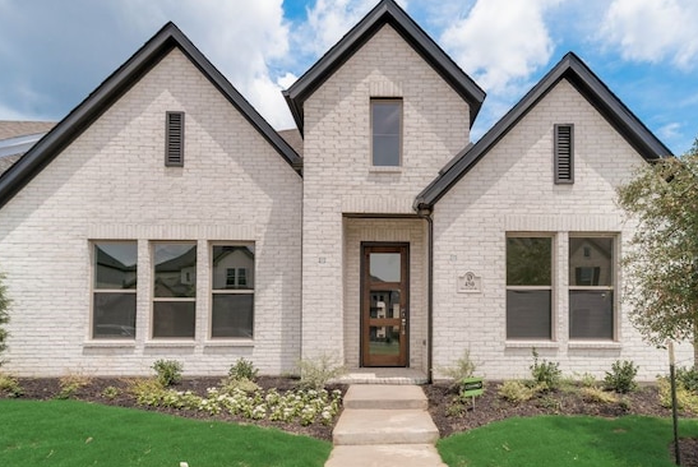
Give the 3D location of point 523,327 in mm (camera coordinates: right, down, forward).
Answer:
(3628, 1944, 9578)

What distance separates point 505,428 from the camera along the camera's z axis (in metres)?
6.73

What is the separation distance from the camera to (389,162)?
32.9 ft

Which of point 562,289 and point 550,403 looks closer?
point 550,403

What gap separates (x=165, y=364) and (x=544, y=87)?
9675mm

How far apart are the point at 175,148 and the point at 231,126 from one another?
4.35 ft

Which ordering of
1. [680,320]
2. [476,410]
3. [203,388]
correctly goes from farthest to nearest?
1. [203,388]
2. [476,410]
3. [680,320]

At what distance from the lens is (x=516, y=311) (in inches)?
378

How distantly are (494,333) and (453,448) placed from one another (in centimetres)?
346

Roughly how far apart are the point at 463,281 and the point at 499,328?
3.89ft

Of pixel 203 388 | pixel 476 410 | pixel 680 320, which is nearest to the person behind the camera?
pixel 680 320

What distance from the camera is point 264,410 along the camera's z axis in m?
7.67

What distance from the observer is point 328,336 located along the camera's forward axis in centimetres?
949

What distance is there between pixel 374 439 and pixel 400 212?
4581 mm

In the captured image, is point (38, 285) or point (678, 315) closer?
point (678, 315)

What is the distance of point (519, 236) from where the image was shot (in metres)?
9.71

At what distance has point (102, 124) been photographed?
33.9 ft

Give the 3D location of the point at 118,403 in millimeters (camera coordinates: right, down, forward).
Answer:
(-4006, 2955, 8107)

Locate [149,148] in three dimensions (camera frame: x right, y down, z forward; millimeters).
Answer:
(-4394, -1875, 10293)

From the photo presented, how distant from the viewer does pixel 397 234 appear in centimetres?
1039

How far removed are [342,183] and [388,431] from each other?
499 centimetres

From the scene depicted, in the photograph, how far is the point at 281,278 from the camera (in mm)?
10132

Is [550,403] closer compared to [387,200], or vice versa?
[550,403]
